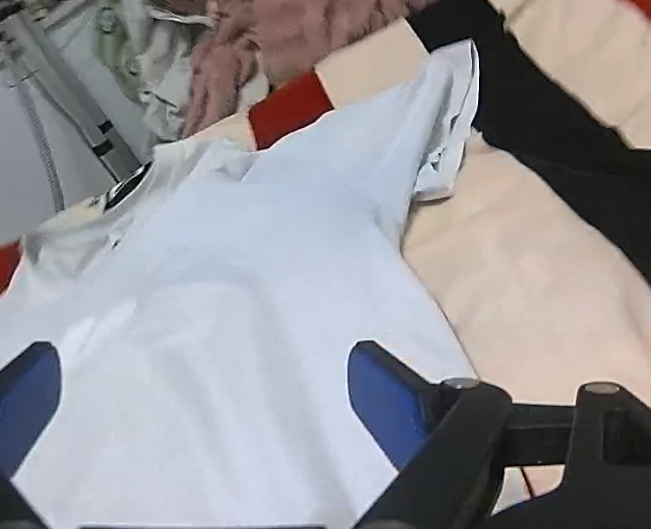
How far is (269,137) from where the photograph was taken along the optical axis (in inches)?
25.79

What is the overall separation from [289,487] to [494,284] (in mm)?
172

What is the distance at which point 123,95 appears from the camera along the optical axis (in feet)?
5.393

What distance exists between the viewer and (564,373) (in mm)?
306

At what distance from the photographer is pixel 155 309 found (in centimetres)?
48.0

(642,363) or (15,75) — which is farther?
(15,75)

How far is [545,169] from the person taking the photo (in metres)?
0.444

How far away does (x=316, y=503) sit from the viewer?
12.02 inches

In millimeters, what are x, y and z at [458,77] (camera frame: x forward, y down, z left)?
(562, -166, -126)

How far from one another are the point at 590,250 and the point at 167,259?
33.9 cm

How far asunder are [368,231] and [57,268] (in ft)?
1.301

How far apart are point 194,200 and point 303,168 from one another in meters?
0.111

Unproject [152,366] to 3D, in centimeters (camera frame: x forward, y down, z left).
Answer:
(43.7, 7.3, 11.9)

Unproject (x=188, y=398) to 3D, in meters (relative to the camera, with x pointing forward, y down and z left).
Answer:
(0.397, 0.086, 0.084)

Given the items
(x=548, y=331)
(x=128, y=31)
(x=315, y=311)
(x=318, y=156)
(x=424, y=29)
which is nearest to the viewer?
(x=548, y=331)

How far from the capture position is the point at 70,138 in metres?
1.624

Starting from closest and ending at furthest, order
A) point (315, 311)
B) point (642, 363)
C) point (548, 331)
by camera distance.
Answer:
point (642, 363) → point (548, 331) → point (315, 311)

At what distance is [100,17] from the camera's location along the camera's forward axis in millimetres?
1410

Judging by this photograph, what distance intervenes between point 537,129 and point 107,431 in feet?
1.272

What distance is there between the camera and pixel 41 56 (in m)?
1.345

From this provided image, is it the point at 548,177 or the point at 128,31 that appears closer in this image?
the point at 548,177

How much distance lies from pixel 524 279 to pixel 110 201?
1.710 feet

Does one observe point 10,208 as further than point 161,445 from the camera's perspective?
Yes
